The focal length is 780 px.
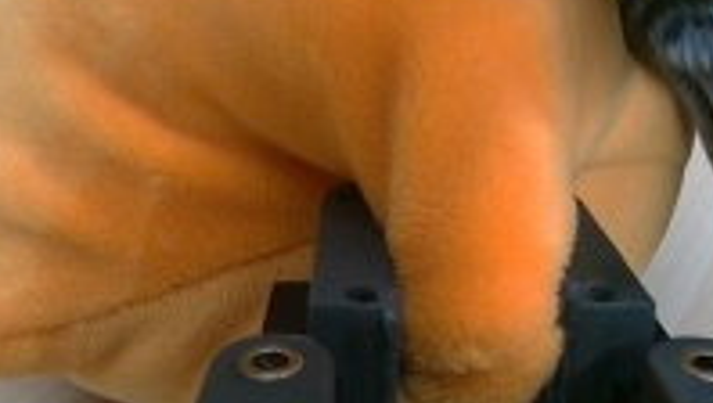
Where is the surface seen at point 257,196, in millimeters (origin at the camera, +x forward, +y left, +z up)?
(98, 12, 1)

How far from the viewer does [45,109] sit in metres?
0.10

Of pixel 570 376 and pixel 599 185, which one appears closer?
pixel 570 376

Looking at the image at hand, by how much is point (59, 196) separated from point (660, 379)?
0.07 m

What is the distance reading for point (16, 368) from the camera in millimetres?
108

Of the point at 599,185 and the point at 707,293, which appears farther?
the point at 707,293

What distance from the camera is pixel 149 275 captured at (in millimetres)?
101

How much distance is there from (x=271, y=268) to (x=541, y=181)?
0.138 feet

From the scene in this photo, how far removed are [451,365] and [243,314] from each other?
3.7 centimetres

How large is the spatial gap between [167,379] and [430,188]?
0.174 feet

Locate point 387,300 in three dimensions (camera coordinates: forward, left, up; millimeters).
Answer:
(78, -3, -10)

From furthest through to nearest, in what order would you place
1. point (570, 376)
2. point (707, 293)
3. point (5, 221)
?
point (707, 293) > point (5, 221) > point (570, 376)

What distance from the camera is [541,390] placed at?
8.0 centimetres

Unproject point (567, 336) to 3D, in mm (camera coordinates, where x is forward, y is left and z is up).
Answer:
(77, -21, -13)

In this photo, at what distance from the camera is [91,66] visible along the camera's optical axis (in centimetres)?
9.3

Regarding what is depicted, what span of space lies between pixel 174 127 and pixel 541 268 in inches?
1.82

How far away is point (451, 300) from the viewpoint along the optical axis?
78 millimetres

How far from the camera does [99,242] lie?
98 millimetres

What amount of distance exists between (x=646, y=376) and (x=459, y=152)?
0.089ft

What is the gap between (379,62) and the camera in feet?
0.26

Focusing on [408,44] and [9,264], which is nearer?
[408,44]

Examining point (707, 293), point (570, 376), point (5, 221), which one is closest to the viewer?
point (570, 376)

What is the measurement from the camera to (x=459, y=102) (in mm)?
76
